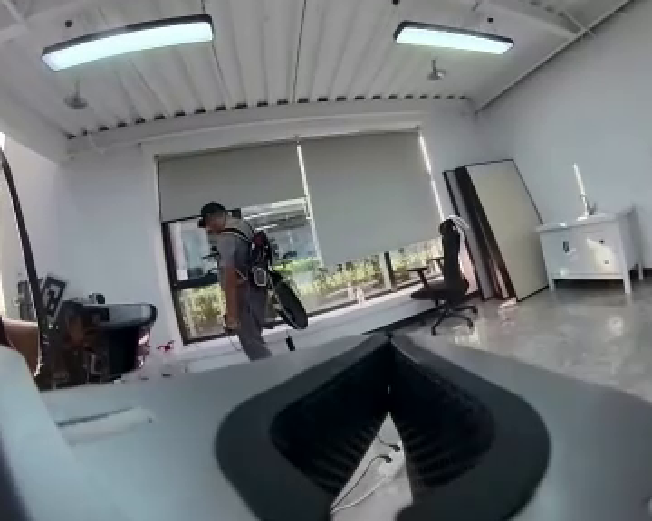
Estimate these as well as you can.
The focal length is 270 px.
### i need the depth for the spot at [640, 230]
168.0 centimetres

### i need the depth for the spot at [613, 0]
87.5 centimetres

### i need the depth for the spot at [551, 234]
247.7 centimetres

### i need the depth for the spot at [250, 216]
344.3 centimetres

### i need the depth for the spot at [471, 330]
261.9 centimetres

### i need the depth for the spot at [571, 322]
183.6 centimetres

